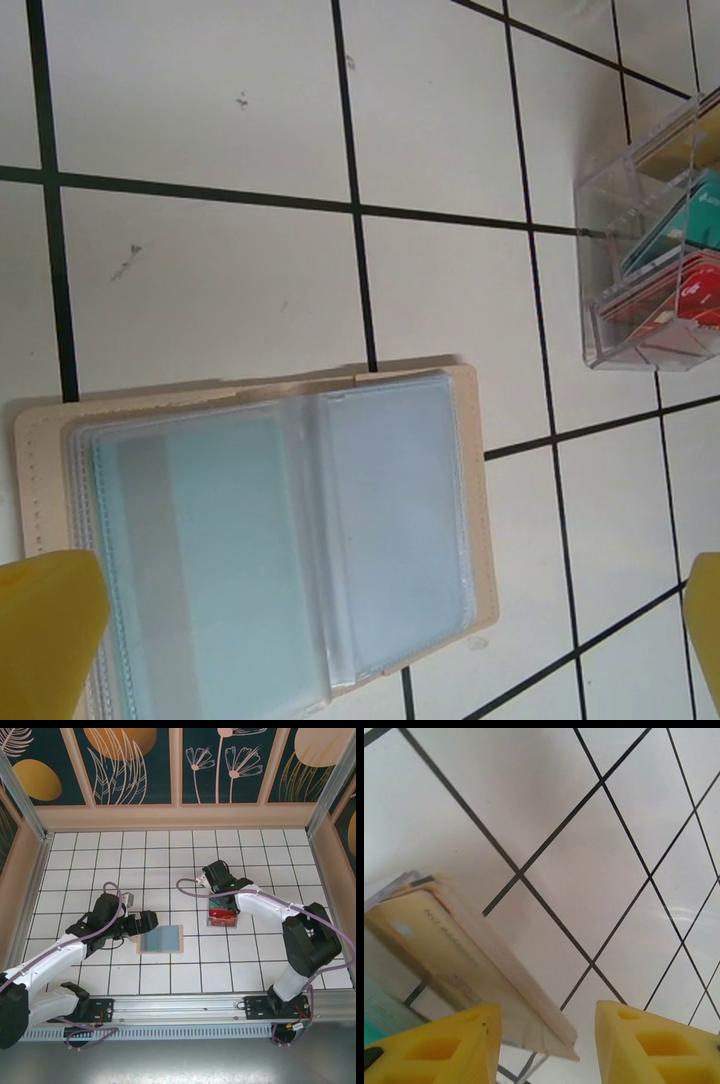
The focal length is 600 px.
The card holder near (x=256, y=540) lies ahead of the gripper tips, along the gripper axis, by 6.6 cm.
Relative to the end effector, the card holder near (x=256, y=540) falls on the left.
